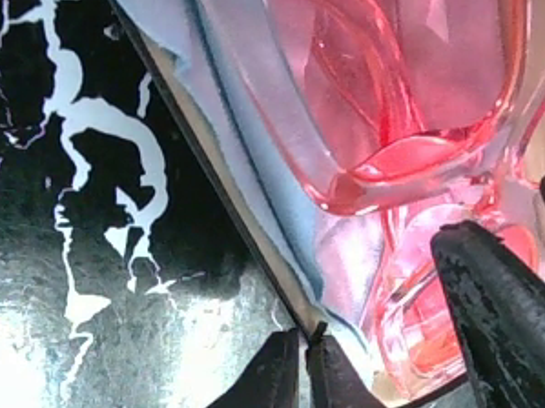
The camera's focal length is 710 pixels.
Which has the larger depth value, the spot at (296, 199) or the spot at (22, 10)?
The farther one is the spot at (296, 199).
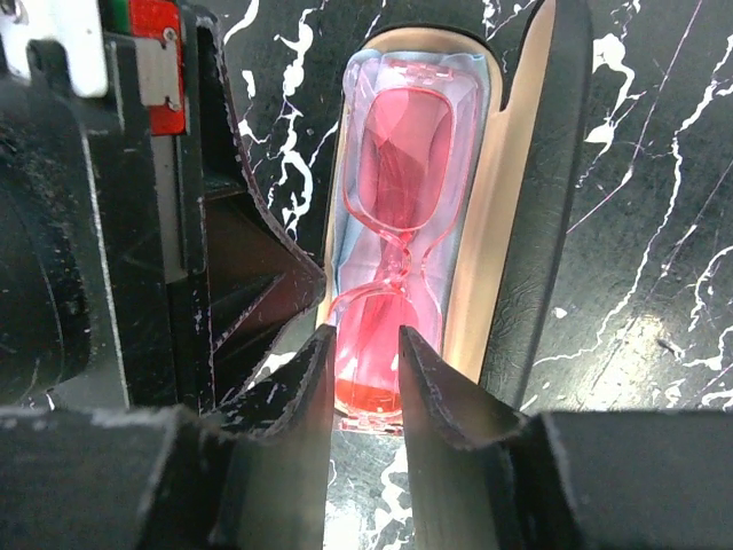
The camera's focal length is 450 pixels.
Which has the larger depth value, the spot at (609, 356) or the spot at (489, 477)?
The farther one is the spot at (609, 356).
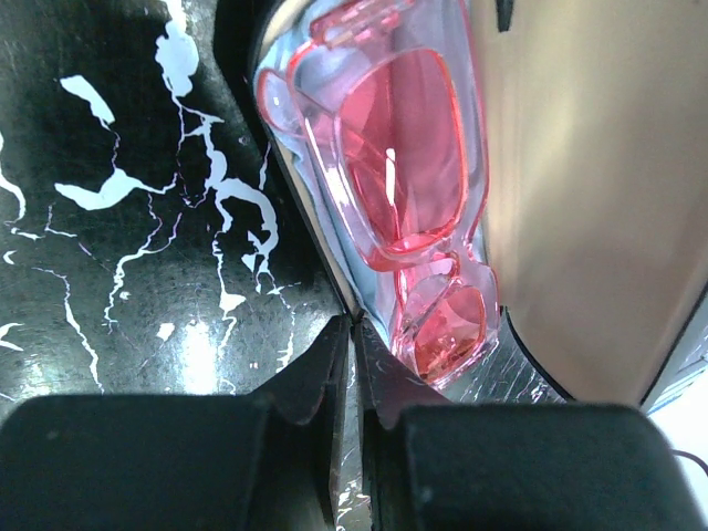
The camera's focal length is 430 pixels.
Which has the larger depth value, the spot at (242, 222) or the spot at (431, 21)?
The farther one is the spot at (242, 222).
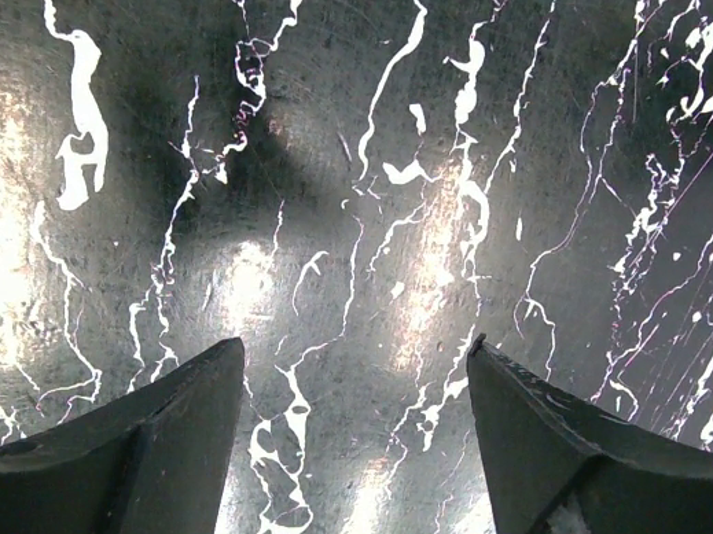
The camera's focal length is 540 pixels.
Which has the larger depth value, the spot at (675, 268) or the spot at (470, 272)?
The farther one is the spot at (675, 268).
